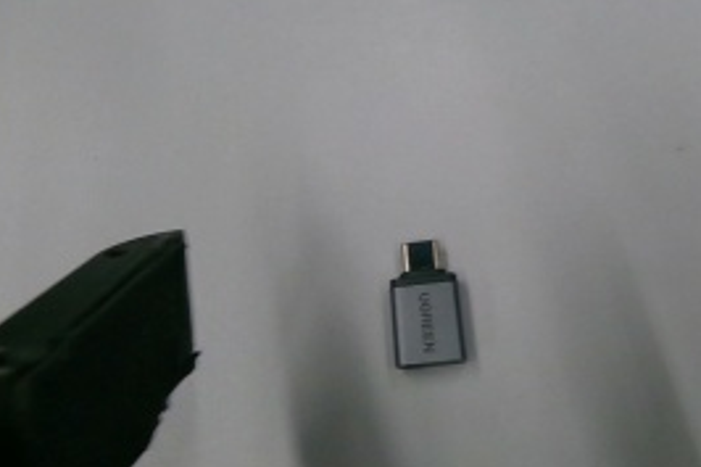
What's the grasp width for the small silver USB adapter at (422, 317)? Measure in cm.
Side to side, the width of the small silver USB adapter at (422, 317) is about 1.4 centimeters.
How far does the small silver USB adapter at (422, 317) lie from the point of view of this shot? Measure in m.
The distance between the lens and the small silver USB adapter at (422, 317) is 0.118 meters.
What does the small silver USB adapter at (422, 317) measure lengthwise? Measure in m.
The longest measurement of the small silver USB adapter at (422, 317) is around 0.026 meters.
